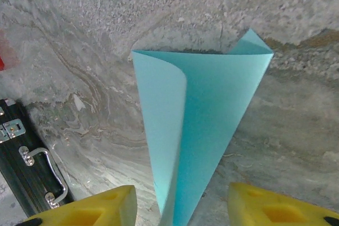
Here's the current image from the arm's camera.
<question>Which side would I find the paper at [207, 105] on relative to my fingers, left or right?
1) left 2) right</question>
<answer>2)</answer>
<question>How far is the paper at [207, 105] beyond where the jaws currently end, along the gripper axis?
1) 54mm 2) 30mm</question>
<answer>2)</answer>
